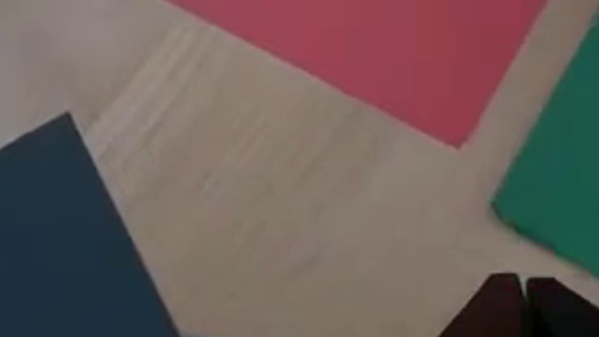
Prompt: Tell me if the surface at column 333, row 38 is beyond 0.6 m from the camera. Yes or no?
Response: No.

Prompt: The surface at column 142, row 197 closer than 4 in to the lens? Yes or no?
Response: No.

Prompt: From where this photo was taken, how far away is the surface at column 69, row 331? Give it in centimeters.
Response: Looks like 23.5 cm.

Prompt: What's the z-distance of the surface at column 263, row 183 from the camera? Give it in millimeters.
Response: Somewhere near 235 mm.

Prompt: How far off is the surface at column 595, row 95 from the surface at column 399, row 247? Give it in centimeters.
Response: roughly 8.0 cm

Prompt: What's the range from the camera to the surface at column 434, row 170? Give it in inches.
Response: Around 8.8 in.

